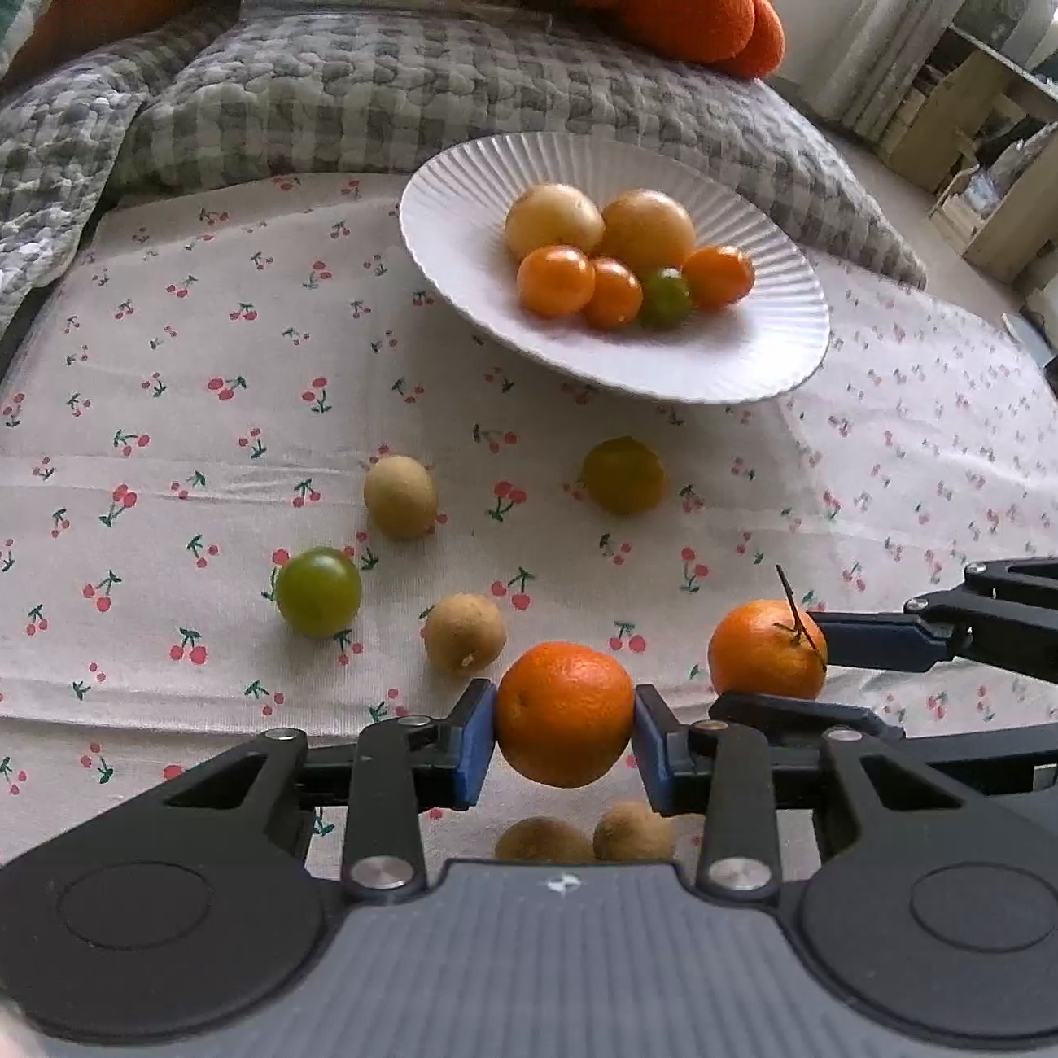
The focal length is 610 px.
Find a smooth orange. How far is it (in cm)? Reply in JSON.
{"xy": [565, 713], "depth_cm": 13.6}
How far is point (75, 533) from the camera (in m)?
0.174
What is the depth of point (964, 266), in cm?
145.2
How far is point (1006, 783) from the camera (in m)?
0.097
